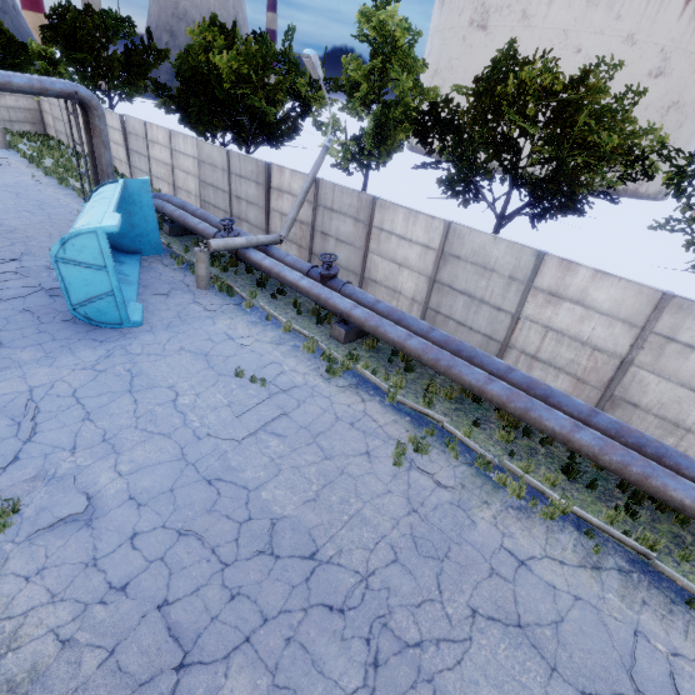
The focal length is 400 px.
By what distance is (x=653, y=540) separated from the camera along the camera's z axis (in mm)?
7305

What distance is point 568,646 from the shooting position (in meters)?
5.71

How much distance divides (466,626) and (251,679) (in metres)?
3.08

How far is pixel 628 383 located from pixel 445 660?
8.04 m

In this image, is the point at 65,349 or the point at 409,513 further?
the point at 65,349

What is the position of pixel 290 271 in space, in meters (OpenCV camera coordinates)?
(-1.89, -2.49, 13.37)

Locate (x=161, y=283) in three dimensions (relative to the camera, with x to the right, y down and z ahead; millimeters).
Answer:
(-6420, -2206, 13976)

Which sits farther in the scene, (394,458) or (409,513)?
(394,458)

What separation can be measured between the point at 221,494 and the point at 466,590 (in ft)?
14.5

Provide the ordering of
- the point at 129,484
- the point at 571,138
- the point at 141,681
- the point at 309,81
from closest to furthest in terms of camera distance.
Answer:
the point at 141,681
the point at 129,484
the point at 571,138
the point at 309,81

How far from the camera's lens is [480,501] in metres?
7.80

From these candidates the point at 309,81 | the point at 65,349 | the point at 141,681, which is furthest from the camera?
the point at 309,81

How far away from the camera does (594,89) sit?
41.9 feet

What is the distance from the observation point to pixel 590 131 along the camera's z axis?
12.4 m

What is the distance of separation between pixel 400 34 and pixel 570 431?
18544 mm

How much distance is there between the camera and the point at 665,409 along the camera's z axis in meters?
9.50

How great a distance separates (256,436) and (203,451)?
1105mm

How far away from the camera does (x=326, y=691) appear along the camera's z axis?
4.86 metres

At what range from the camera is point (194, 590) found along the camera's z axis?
223 inches

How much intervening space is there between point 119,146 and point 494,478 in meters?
29.6

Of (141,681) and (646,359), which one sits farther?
(646,359)

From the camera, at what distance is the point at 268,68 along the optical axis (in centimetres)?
2005

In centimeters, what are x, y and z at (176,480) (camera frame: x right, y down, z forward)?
(-310, 243, 723)
